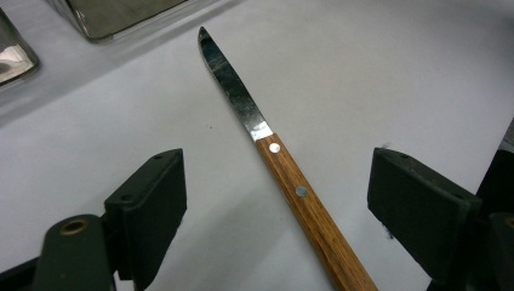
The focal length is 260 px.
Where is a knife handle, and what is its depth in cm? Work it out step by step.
Pixel: (344, 269)
Opposite edges: (300, 225), (325, 209)
Span in pixels = sqrt((325 - 300)^2 + (225 - 209)^2) = 30 px
Physical span: about 1.4 cm
Depth = focal length * physical span / span in pixels = 260 * 1.4 / 30 = 12.1 cm
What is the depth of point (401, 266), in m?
0.132
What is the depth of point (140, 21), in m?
0.187
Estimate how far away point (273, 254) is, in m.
0.127
